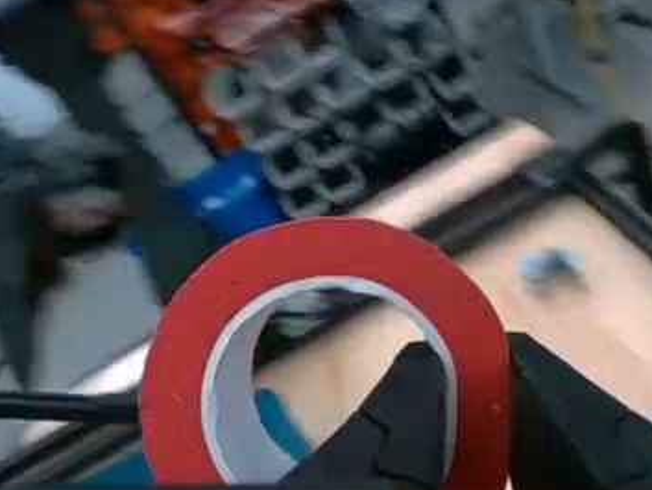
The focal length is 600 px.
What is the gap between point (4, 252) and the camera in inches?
9.14

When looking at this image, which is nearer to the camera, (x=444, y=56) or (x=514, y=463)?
(x=514, y=463)

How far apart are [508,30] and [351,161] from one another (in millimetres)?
1489

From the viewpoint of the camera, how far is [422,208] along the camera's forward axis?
0.689 metres

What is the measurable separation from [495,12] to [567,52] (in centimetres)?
80.9

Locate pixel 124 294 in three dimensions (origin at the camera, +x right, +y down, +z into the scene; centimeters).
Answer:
(-95.2, 24.2, 303.0)

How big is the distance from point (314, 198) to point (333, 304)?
1704 millimetres

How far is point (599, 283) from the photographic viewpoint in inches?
18.72

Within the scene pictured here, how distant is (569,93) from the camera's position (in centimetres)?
231.3

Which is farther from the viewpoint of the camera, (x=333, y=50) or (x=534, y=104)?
(x=534, y=104)

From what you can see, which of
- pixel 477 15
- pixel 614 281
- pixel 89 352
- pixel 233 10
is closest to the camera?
pixel 614 281

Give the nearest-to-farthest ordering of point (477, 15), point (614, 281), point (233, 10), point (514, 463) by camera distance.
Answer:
point (514, 463) → point (614, 281) → point (233, 10) → point (477, 15)

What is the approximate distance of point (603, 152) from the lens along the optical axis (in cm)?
55.7

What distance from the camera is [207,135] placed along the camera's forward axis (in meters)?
2.604

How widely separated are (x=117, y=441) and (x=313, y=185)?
5.537 feet

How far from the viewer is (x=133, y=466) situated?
53.4 centimetres

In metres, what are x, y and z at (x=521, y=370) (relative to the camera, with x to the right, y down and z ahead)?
(0.029, 0.018, 0.084)

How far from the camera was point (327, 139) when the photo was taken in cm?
222.7

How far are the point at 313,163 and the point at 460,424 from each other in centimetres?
216.0

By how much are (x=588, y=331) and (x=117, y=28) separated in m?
2.291

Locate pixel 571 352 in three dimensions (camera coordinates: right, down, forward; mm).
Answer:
(192, 84, 442)

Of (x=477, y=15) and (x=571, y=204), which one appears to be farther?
(x=477, y=15)

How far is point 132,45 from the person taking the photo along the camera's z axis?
7.778 ft
